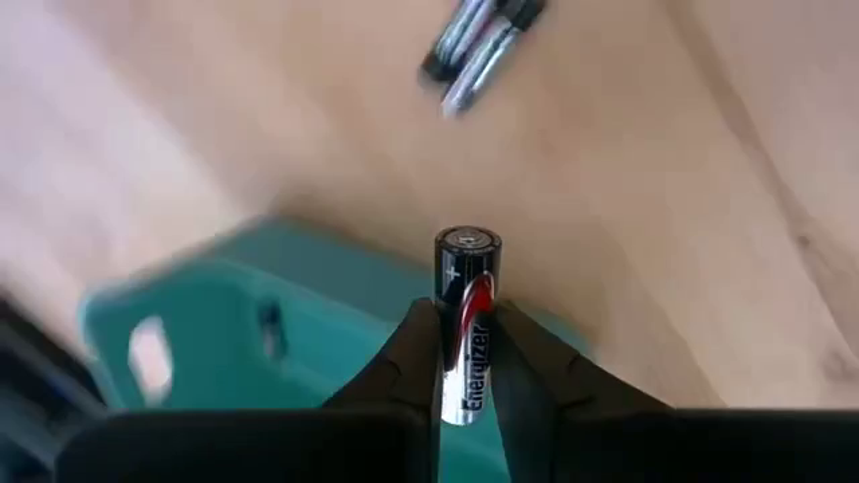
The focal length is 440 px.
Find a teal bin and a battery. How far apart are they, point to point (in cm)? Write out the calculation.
Teal bin: pixel (285, 274), depth: about 16.8 cm
Battery: pixel (466, 243), depth: about 9.7 cm
Gap in the image plane: about 6.6 cm
Depth gap = 16.8 - 9.7 = 7.1 cm
Distance = sqrt(gap in the image plane^2 + depth gap^2) = sqrt(6.6^2 + 7.1^2) = 9.7 cm
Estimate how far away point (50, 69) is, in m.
0.205
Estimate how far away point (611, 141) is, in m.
0.138
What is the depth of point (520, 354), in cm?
7.7
